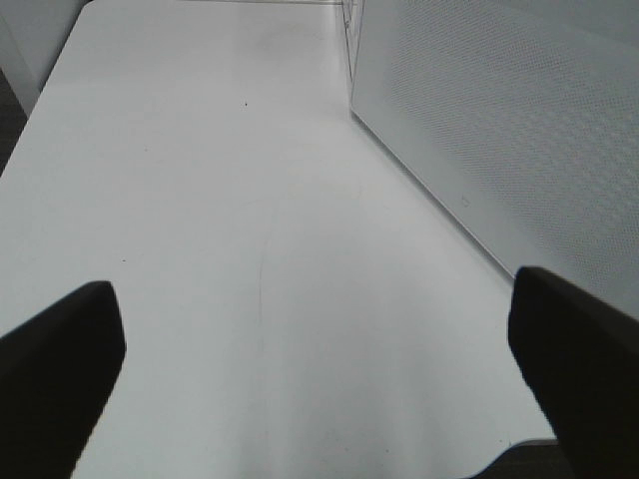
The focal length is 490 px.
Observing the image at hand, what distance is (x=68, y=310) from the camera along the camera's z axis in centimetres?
9.9

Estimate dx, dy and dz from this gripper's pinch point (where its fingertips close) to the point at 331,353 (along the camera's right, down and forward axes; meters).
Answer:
(0.011, 0.073, 0.258)

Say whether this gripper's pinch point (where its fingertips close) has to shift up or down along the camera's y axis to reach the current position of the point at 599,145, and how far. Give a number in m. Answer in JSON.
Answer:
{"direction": "up", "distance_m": 0.074}

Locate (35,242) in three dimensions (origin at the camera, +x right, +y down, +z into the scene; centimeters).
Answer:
(-24.1, 2.2, 42.4)

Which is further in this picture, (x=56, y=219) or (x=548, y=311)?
(x=56, y=219)

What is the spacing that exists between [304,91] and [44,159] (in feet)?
0.917

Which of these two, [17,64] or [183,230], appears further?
[17,64]

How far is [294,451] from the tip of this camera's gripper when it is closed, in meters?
0.249

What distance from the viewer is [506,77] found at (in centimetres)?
33.1

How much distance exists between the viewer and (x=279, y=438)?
339 mm

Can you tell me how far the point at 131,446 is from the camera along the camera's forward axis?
0.331 meters

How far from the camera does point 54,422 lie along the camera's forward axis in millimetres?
92

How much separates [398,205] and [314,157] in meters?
0.102

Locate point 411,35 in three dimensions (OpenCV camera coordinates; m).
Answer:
(0.076, -0.147, 0.399)

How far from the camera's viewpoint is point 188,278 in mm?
412

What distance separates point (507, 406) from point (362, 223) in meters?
0.190

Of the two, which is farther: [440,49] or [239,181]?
[239,181]

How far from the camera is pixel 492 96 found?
34.8 cm

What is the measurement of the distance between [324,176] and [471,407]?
0.246 m

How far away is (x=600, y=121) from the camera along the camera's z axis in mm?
284

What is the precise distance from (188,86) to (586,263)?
441mm

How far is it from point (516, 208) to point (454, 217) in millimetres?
90

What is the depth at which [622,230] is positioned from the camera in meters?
0.298

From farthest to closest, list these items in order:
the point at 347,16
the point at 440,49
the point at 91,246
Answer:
the point at 347,16 → the point at 91,246 → the point at 440,49

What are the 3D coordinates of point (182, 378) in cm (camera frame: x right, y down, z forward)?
(-9.8, 11.7, 36.0)

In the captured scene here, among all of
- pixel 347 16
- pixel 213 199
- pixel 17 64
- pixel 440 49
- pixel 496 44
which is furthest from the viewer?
pixel 347 16

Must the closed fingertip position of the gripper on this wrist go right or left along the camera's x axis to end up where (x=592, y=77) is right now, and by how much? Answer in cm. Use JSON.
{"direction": "right", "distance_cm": 15.4}
